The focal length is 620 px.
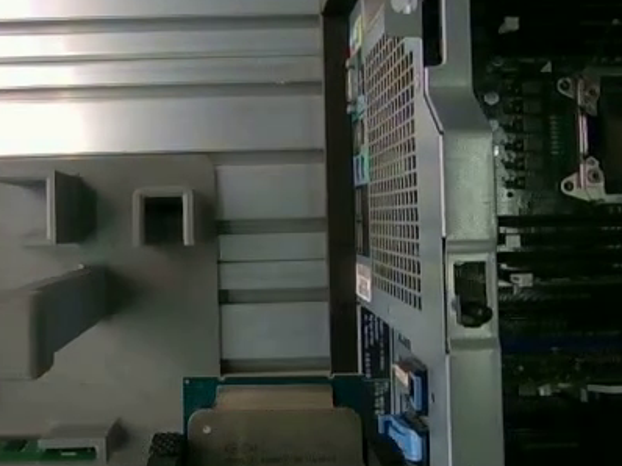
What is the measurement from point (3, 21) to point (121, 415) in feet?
0.78

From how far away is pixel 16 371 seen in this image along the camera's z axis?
203 millimetres

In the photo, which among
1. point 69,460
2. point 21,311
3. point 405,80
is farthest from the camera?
point 69,460

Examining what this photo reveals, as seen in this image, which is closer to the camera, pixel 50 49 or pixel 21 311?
pixel 21 311

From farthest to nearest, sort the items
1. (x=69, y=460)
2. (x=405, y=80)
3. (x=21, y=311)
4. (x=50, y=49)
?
(x=50, y=49) > (x=69, y=460) > (x=405, y=80) > (x=21, y=311)

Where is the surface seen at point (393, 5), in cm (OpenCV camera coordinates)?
(2.7, -7.6, 20.5)

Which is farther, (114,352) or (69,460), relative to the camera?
(114,352)

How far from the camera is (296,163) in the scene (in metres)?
0.36

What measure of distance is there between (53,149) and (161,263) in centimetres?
9.1

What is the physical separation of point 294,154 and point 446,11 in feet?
0.53

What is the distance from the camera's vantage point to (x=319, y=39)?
0.36m

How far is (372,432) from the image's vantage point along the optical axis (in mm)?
151

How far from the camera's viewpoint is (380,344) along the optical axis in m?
0.35

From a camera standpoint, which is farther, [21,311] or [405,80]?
[405,80]

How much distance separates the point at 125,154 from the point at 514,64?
22.4 cm

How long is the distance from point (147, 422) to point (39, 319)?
158mm

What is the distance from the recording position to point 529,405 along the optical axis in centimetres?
35.3

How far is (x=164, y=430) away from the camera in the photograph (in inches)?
13.67

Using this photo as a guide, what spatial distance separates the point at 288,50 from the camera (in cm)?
35.5

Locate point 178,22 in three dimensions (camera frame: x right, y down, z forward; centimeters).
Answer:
(-7.7, -12.2, 34.8)

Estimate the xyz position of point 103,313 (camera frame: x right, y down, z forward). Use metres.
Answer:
(-0.116, 0.045, 0.341)

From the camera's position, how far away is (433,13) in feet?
0.69

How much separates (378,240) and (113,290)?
156 millimetres
